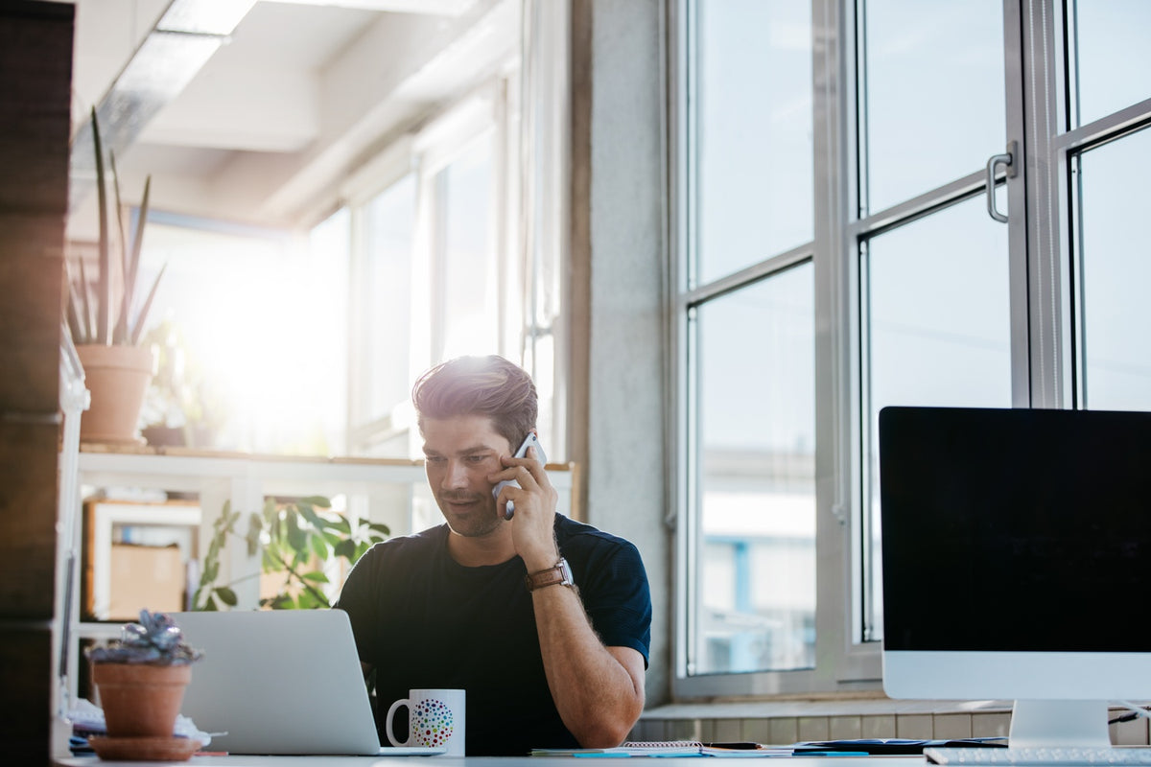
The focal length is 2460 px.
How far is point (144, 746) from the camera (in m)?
3.129
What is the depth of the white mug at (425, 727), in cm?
371.3
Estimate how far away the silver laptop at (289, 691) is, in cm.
350.9
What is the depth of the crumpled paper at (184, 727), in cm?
325.2
